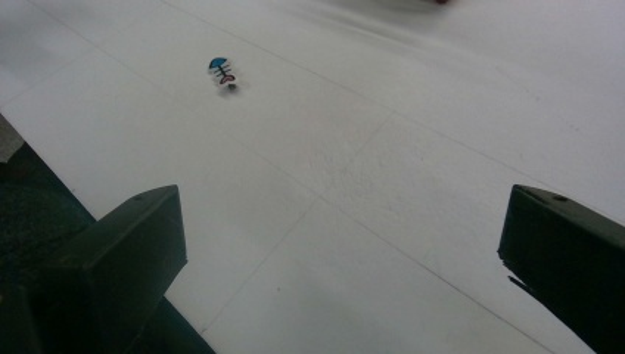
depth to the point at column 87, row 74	313 millimetres
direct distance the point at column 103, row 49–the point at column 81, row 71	34 millimetres
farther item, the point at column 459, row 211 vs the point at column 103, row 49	the point at column 103, row 49
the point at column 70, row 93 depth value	301 millimetres
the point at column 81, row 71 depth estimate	317 millimetres
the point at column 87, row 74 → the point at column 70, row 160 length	106 millimetres
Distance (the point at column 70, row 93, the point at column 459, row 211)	352 millimetres
